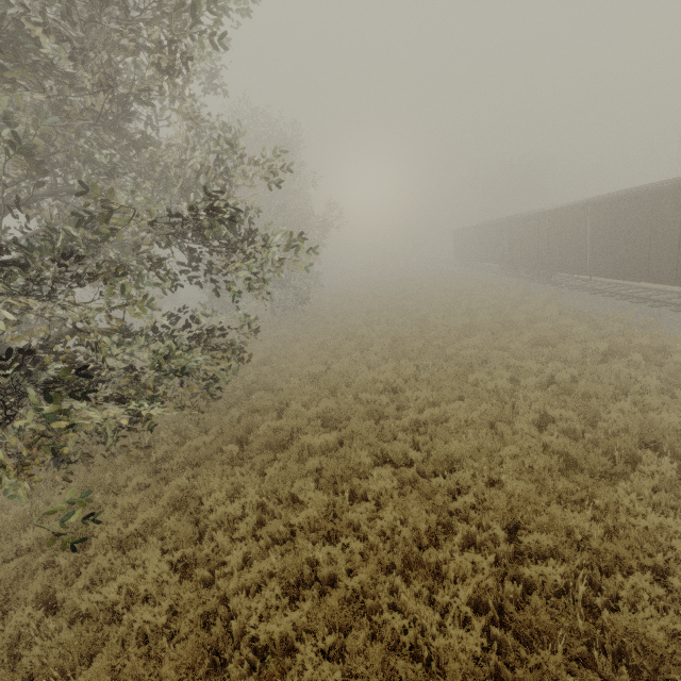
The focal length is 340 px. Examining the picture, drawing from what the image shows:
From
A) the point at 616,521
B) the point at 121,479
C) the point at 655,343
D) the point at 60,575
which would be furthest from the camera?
the point at 655,343

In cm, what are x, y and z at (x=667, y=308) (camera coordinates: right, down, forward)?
(1338, -133, 1392)

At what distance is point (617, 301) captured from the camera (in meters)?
16.2

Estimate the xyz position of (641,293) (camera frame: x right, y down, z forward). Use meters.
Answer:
(15.06, -2.37, 17.06)

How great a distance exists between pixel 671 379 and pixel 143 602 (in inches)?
494

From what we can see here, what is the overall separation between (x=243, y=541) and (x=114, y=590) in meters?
2.00

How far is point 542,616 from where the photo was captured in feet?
12.6

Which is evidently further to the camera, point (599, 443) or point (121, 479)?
point (121, 479)

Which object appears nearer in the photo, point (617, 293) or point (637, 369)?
point (637, 369)

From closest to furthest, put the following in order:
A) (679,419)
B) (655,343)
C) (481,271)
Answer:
(679,419)
(655,343)
(481,271)

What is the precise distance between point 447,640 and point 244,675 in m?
2.54

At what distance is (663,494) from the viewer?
5570mm

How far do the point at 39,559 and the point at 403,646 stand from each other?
6.91m

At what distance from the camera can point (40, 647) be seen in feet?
15.9

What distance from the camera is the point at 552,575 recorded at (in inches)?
176

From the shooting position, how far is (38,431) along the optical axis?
15.8ft

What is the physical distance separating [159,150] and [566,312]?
17.4 m

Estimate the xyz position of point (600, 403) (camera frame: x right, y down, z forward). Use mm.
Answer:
(6584, 1602, 8617)

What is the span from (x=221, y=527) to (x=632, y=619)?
6340 mm

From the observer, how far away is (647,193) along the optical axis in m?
13.3

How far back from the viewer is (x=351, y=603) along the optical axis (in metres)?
4.56

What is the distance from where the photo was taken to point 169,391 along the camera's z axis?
14656 mm

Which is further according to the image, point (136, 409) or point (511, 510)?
point (136, 409)
